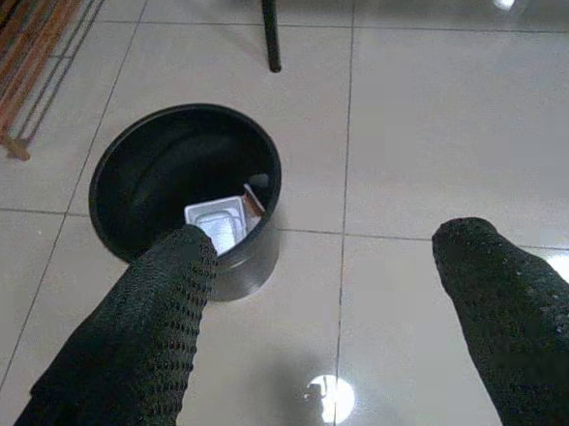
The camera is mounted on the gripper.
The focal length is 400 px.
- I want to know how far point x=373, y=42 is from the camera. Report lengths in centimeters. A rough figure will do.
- About 95 centimeters.
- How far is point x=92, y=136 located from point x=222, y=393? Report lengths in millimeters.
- About 618 millimeters.
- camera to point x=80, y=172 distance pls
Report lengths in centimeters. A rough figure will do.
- About 85 centimeters.
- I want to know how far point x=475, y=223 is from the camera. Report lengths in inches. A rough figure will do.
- About 4 inches.
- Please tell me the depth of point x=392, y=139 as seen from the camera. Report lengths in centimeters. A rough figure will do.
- About 84 centimeters.
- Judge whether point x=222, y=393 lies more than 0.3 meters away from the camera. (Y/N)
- Y.
